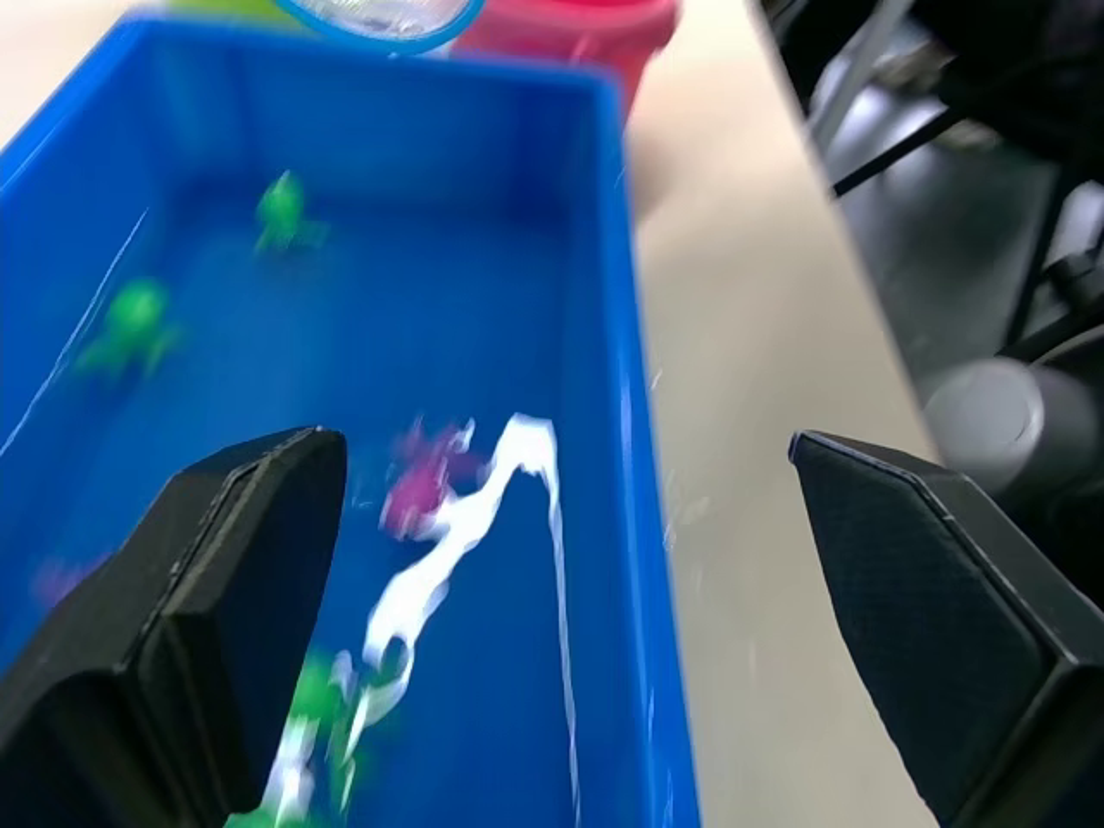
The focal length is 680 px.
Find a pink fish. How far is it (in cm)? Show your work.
Location: (439, 461)
Edges: (379, 516), (471, 425)
Size in pixels = √((471 − 379)² + (516 − 425)²) = 129 px
Actual size ≈ 4.5 cm
Distance from the camera = focal length × actual size ÷ size in pixels = 680 × 4.5 ÷ 129 = 23.7 cm
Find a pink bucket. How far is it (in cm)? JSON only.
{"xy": [614, 35], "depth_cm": 29.0}
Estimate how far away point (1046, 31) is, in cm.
89.3
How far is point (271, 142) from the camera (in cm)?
27.7
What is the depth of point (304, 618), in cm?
8.0
